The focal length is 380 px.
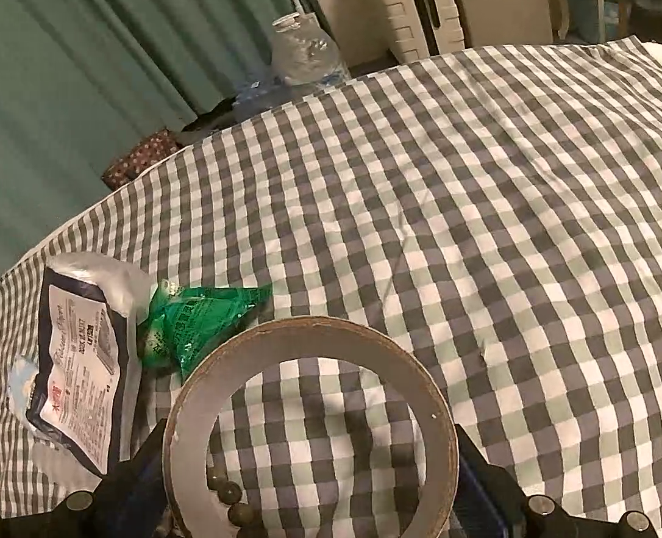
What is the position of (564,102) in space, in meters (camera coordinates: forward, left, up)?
(0.206, -0.161, 0.121)

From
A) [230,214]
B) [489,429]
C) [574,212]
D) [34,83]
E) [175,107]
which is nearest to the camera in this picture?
[489,429]

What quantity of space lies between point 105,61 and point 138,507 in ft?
6.050

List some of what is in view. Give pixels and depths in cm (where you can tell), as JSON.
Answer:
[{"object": "green curtain", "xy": [6, 68]}, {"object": "brown tape roll", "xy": [311, 342], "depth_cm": 10.8}, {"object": "checked cloth", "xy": [555, 219], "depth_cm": 16.7}, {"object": "plastic bottle", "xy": [305, 49], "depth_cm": 111.9}]

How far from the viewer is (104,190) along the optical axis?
1194mm

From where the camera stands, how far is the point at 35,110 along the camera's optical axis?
0.898m

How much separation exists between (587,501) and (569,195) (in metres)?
0.149

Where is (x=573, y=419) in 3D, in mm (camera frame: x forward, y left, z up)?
(116, -97, -54)

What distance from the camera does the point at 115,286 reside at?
0.168 meters

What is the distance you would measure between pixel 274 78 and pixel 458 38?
28.35 inches

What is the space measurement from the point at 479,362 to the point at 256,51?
73.38 inches

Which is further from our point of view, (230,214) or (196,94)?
(196,94)

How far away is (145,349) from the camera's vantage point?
7.16 inches

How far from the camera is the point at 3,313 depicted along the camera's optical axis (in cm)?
33.8

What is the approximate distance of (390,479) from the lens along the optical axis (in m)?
0.131

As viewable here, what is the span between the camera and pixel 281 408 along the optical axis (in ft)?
0.545

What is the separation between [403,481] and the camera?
0.422 ft

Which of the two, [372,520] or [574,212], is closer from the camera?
[372,520]
